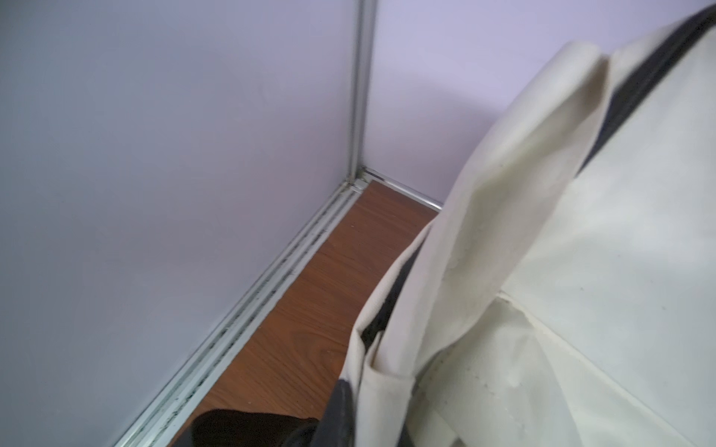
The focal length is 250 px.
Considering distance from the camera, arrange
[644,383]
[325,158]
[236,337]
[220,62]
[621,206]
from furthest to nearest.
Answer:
[325,158]
[236,337]
[220,62]
[644,383]
[621,206]

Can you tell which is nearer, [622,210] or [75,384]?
[622,210]

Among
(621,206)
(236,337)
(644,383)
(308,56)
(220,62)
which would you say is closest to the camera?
(621,206)

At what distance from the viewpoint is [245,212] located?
0.38 meters

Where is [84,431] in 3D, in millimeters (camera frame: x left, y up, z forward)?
(343, -237, 312)

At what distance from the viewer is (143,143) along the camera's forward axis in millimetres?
228

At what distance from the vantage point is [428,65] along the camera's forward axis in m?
0.44

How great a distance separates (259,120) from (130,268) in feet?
0.71

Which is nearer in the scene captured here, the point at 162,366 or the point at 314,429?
the point at 314,429

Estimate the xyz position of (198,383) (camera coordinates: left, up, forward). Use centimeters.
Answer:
(24.0, -21.7, 37.7)

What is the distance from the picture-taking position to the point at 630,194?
10.8 centimetres

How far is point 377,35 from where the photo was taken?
43.2 cm

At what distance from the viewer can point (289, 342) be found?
390 mm

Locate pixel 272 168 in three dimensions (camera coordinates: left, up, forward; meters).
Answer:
(0.131, 0.088, 0.384)

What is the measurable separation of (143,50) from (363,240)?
1.286ft

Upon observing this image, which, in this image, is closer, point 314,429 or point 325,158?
point 314,429

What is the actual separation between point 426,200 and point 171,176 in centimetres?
47.1

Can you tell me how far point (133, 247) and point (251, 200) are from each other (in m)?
0.15

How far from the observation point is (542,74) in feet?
0.23

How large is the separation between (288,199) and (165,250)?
0.672 feet

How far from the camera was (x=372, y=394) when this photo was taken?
2.56 inches

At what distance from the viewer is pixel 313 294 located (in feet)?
1.43

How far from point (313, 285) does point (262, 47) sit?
33.2cm
